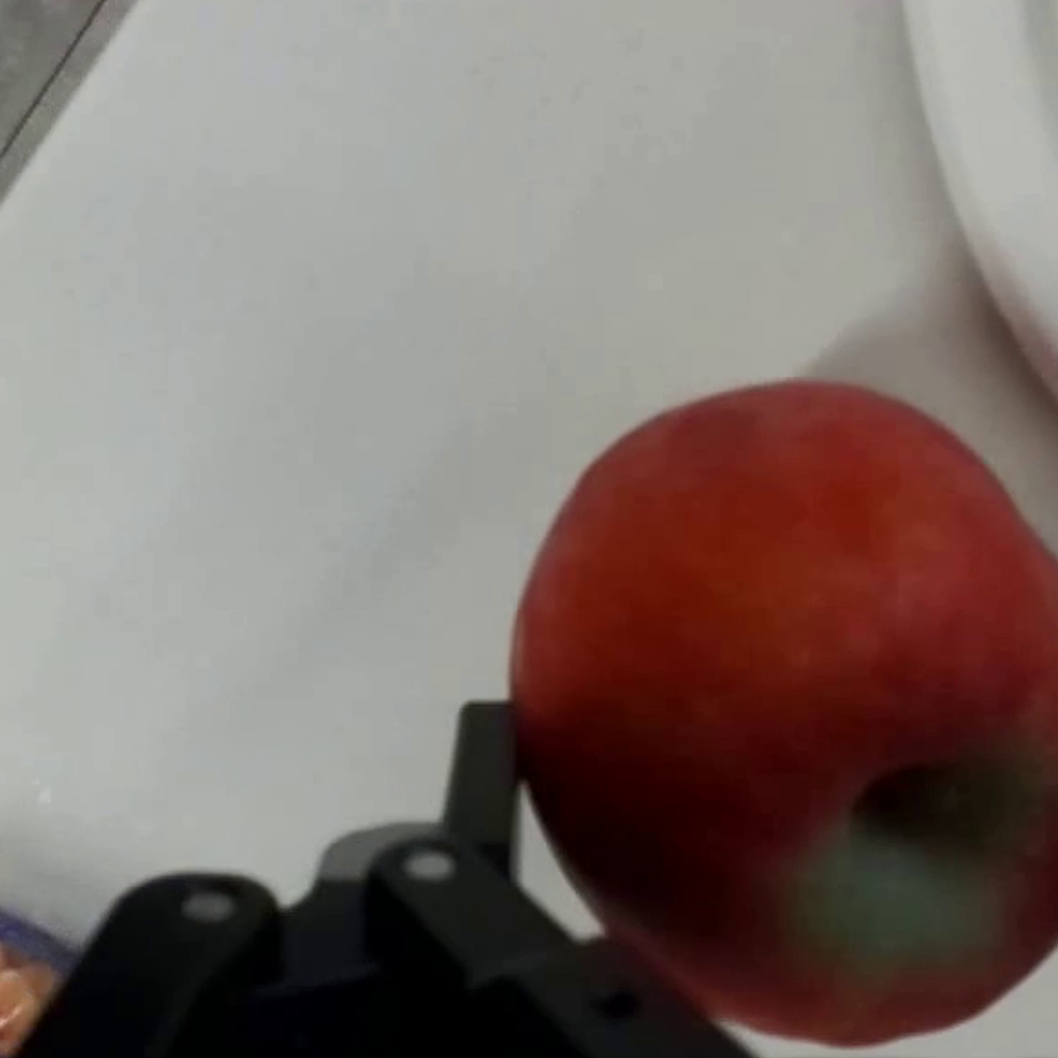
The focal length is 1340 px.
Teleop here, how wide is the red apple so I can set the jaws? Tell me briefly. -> About 57 mm, judging by the image.
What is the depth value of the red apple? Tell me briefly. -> 122 mm or so.
